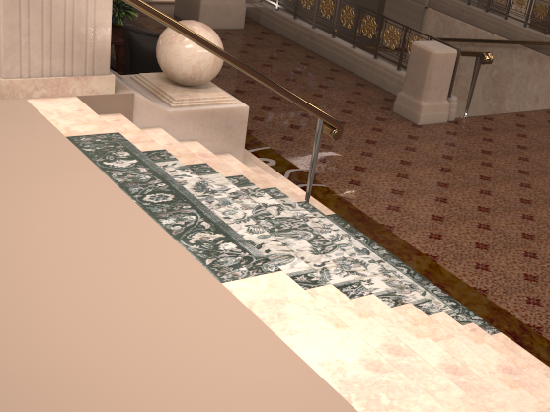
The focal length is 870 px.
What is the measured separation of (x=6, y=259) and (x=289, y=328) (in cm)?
127

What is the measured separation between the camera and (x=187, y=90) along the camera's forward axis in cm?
669

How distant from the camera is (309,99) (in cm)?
980

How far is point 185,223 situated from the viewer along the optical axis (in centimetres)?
443

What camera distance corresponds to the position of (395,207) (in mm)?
7394

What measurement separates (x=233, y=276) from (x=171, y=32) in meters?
3.06

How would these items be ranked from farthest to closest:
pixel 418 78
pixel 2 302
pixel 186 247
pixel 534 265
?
pixel 418 78, pixel 534 265, pixel 186 247, pixel 2 302

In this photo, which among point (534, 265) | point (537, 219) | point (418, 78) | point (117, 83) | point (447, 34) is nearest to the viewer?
point (117, 83)

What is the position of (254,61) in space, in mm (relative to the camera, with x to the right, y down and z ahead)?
(-239, -1749, 10826)

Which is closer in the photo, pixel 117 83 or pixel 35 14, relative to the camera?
pixel 35 14

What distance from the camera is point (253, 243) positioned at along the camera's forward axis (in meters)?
4.62

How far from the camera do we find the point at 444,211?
7.46 meters

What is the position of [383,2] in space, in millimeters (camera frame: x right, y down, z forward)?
(3036, -5638, 24489)

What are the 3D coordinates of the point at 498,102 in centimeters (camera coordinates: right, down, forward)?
(375, -175, 1452)

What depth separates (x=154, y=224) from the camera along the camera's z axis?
4373 millimetres

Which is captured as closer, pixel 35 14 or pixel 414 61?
pixel 35 14

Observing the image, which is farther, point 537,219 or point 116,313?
point 537,219

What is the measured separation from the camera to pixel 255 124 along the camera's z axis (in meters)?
8.78

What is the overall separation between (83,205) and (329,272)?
1.32 meters

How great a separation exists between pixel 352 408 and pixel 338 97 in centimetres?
711

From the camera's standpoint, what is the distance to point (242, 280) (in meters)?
3.98

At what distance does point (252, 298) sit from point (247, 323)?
8.5 inches

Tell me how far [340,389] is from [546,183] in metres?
5.74
